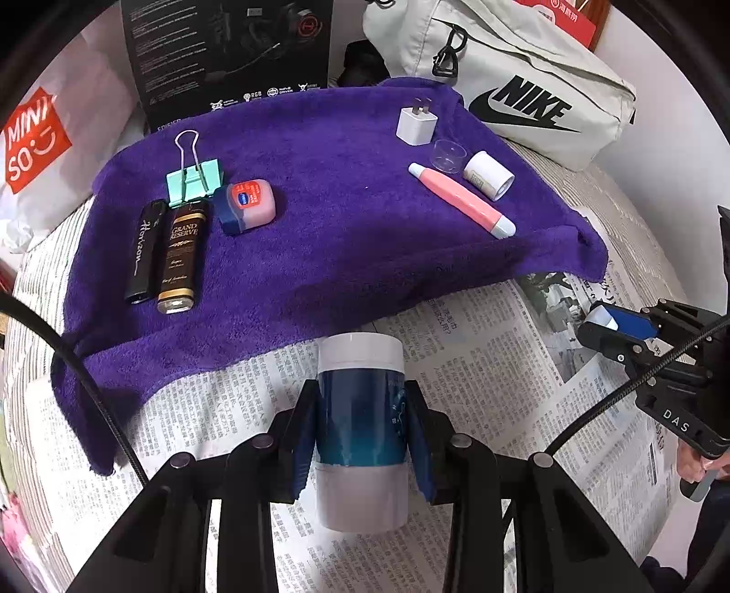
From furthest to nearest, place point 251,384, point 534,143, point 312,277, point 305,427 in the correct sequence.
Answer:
point 534,143 → point 312,277 → point 251,384 → point 305,427

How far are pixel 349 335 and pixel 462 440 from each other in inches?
2.12

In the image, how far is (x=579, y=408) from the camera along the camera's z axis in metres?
0.131

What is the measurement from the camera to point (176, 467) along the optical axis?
6.0 cm

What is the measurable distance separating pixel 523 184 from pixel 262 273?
7.98 inches

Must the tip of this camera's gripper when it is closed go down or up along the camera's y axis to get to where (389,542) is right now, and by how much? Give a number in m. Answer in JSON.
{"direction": "down", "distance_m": 0.069}

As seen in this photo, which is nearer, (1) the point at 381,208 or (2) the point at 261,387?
(2) the point at 261,387

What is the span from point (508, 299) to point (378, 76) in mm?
344

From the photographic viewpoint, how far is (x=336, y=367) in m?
0.099

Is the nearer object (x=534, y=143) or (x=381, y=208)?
(x=381, y=208)

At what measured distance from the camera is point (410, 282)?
11.7 cm

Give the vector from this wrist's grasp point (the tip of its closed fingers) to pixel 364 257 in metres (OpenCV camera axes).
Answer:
(0.003, -0.068, 0.023)

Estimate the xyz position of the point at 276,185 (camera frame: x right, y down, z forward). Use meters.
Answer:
(-0.058, -0.091, 0.173)

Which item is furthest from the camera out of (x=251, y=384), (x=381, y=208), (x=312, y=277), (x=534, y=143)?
(x=534, y=143)

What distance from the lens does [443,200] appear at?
0.182 meters

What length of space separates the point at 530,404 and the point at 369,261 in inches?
4.86

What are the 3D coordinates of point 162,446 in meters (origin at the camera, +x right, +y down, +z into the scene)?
(-0.101, 0.066, 0.105)

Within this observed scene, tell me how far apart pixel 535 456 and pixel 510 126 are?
33.0 centimetres

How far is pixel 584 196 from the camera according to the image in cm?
23.7

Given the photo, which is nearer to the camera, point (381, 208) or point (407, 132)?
point (381, 208)

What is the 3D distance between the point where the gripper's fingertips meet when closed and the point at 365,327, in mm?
31

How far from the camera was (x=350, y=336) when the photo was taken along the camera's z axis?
0.102m

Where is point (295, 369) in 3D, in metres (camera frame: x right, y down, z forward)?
(-0.031, 0.025, 0.130)

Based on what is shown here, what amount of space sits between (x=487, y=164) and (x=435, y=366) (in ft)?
0.502

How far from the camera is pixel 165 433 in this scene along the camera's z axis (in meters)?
0.108

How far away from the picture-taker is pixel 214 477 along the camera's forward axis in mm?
66

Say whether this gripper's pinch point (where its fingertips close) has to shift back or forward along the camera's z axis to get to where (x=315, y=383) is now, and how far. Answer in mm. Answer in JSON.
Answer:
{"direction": "back", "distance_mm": 21}
